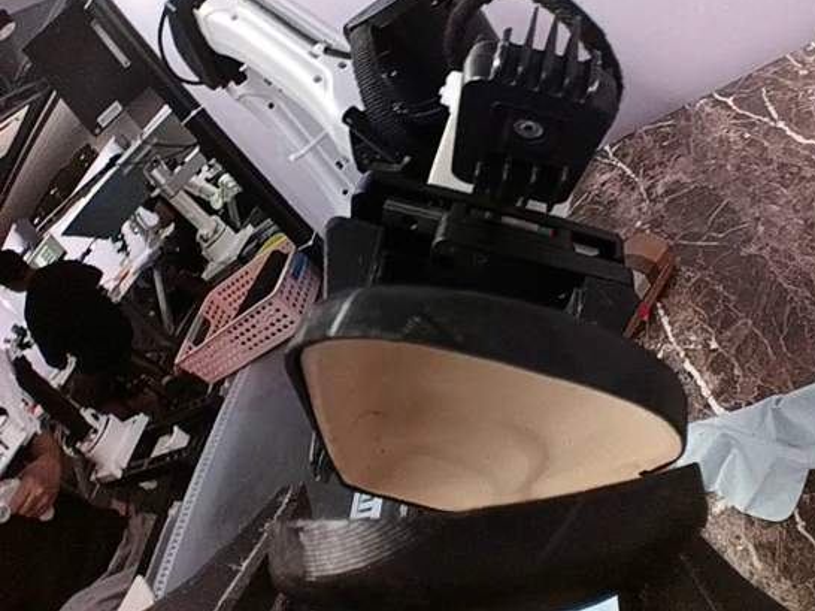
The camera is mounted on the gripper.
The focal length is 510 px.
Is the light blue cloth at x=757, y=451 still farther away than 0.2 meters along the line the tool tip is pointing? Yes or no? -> no
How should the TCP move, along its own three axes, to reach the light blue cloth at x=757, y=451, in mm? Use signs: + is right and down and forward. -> 172, 126, 117
